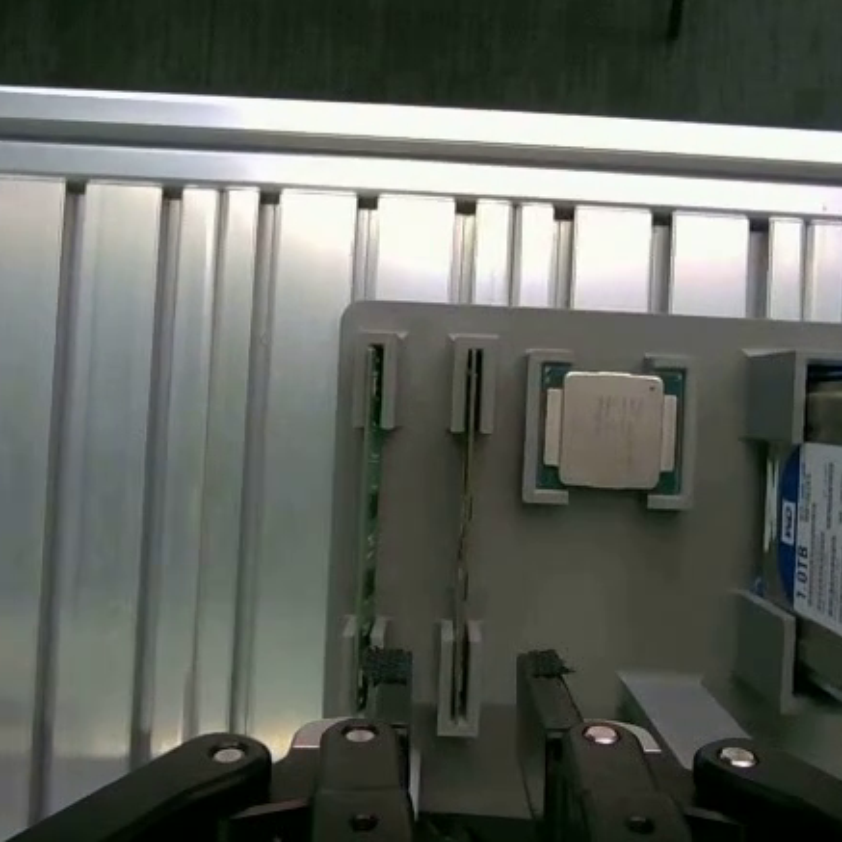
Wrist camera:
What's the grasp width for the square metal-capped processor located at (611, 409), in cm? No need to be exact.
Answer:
approx. 4 cm
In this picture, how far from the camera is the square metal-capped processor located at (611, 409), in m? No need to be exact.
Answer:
approx. 0.28 m
